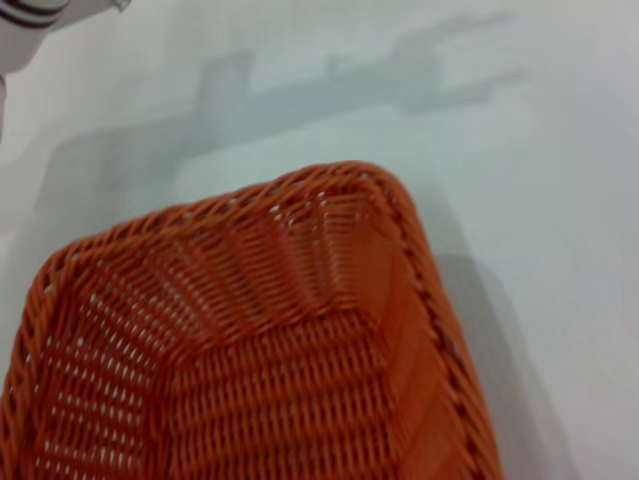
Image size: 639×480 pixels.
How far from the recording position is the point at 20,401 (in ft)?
0.914

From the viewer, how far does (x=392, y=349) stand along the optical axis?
0.311 metres

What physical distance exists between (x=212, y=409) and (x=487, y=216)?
0.193 m

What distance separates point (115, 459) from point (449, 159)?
0.262m

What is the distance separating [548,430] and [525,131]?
0.190 m

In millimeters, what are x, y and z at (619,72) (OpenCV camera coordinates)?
(189, -109, 394)

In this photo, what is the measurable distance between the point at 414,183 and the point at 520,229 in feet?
0.245

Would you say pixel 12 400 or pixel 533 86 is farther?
pixel 533 86

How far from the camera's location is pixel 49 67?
603mm

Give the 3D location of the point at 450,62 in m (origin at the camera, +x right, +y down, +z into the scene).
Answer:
(0.091, -0.130, 0.443)

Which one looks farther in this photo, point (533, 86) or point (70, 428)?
point (533, 86)

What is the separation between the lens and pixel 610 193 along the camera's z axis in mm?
347

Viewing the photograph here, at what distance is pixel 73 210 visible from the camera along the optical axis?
471mm

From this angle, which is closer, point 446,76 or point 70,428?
point 70,428

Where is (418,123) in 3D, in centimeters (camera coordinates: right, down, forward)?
(6.4, -8.1, 41.8)

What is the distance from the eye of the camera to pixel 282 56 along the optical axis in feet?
1.656

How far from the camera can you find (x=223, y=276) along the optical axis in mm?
330

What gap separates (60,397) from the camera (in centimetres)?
29.5

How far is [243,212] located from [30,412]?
0.134 m

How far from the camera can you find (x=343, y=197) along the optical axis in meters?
0.306

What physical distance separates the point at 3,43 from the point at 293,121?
196 mm
